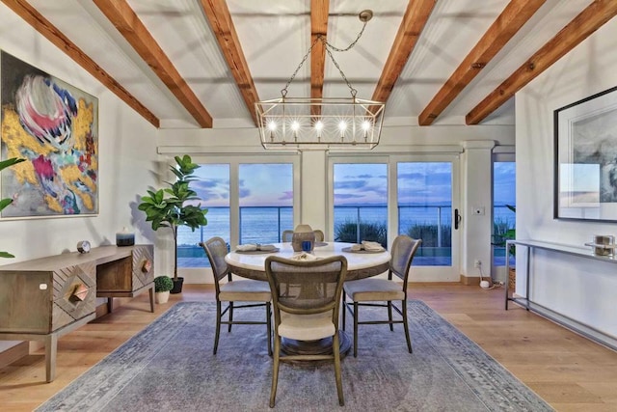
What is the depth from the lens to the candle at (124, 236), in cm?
336.7
